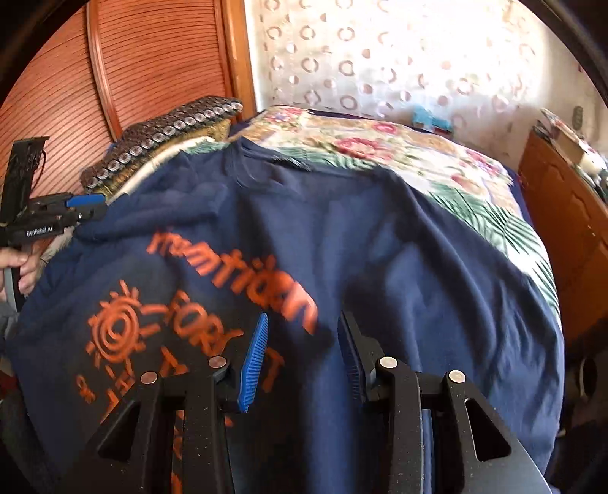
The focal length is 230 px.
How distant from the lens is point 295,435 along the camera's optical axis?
0.301 feet

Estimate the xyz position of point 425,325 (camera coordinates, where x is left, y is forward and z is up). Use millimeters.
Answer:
(-74, 125, -41)

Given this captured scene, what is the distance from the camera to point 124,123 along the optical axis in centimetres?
57.4

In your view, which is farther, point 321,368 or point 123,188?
point 123,188

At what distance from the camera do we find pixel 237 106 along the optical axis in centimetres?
34.2

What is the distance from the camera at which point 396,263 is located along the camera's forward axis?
157mm

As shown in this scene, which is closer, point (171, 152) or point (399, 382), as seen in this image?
point (399, 382)

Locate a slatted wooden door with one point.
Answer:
(132, 76)

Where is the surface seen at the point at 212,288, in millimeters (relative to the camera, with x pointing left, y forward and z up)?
(64, 157, -21)

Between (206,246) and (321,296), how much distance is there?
105mm

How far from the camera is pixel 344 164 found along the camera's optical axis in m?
0.265

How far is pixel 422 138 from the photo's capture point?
96.5 centimetres

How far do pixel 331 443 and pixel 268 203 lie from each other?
187mm

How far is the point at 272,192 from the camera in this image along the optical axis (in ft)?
0.714

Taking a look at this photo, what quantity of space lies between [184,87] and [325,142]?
0.713 meters

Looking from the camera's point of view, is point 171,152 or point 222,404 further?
point 171,152

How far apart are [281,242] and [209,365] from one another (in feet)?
0.357

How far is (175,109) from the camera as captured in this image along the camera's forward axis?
33.9cm
